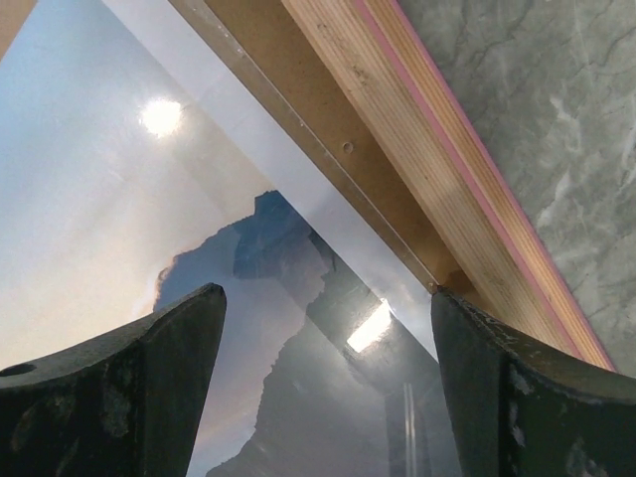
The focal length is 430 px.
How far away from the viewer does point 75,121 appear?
15.1 centimetres

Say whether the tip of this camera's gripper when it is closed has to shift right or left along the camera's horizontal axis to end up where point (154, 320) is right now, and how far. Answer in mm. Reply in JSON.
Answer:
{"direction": "left", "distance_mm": 43}

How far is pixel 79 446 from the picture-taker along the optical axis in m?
0.070

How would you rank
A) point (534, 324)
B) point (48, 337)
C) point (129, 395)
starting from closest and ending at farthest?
point (129, 395)
point (534, 324)
point (48, 337)

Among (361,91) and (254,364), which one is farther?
(254,364)

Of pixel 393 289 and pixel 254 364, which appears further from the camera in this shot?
pixel 254 364

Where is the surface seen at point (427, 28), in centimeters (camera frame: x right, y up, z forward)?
(3.2, 6.0, 12.1)

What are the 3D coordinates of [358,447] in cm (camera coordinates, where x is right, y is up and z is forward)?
(1.8, -9.3, 18.8)

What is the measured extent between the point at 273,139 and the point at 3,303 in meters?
0.146

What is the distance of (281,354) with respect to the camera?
17.5cm

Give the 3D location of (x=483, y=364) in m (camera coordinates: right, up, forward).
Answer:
(0.037, -0.028, 0.092)

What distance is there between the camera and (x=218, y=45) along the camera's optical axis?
0.131 meters

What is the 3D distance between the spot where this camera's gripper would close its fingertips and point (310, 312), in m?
0.018

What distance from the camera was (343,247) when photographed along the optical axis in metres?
0.150

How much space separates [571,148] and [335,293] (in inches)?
3.61

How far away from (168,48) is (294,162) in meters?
0.052

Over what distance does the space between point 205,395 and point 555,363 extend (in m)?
0.098

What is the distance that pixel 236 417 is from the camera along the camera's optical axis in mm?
194

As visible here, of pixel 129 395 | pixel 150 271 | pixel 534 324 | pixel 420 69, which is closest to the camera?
pixel 129 395

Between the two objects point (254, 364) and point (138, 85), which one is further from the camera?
point (254, 364)

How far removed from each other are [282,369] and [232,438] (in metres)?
0.051

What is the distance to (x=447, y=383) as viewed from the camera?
4.85 inches

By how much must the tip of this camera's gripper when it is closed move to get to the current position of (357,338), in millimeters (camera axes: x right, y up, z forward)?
(12, -20, 16)

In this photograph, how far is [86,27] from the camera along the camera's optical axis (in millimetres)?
137

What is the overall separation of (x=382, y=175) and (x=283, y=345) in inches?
3.15

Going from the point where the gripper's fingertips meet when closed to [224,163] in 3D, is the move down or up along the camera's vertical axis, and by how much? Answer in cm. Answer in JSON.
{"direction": "up", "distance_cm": 4.4}

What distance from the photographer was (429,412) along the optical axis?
6.83 inches
